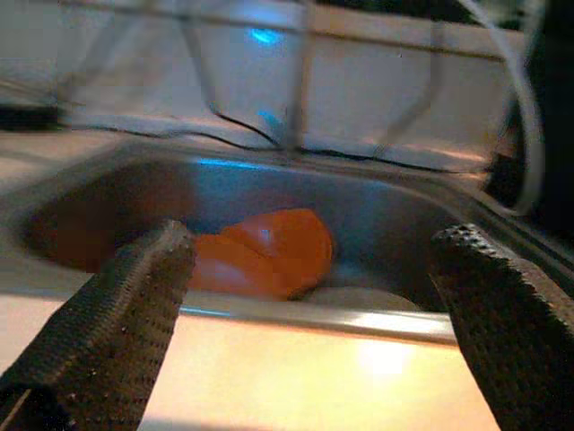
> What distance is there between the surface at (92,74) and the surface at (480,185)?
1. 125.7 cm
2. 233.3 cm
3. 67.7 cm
3. 67.7 cm
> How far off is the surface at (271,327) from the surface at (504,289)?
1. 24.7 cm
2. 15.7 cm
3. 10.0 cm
2. 15.7 cm
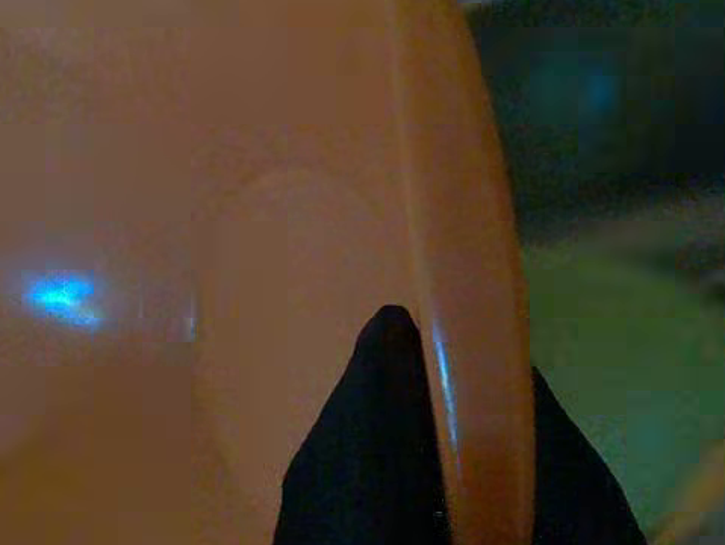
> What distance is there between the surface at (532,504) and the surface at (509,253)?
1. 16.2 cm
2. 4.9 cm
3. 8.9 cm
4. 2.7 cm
4. 2.7 cm
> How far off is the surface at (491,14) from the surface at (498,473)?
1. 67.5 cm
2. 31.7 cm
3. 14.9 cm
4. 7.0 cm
2. 31.7 cm
